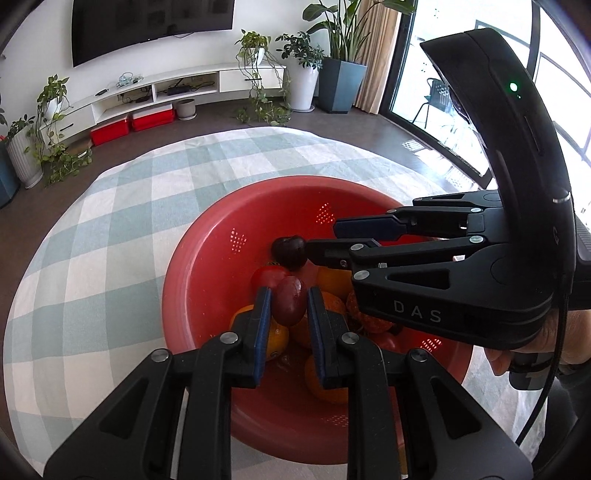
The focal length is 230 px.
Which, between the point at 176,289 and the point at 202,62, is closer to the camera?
the point at 176,289

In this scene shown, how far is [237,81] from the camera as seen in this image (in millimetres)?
1391

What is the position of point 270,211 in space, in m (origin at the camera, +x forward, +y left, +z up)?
(0.178, 0.014, 0.020)

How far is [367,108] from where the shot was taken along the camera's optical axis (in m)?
2.094

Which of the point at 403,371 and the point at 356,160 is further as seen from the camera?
the point at 356,160

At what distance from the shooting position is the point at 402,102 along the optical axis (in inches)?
82.72

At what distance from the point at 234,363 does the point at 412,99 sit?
9.545 feet

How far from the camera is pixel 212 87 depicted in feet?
4.780

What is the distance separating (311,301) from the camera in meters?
0.109

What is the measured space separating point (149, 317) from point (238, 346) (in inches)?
4.56

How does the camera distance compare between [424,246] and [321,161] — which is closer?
[424,246]

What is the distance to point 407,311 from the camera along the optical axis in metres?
0.069

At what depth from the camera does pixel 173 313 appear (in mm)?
98

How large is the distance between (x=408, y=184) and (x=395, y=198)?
61 millimetres

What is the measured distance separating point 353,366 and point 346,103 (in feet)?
7.598

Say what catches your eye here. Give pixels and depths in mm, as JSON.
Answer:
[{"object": "grape", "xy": [289, 301], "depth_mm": 116}]

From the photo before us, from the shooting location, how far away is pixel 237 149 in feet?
1.051

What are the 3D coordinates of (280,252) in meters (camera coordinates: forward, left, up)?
(0.180, 0.006, -0.012)
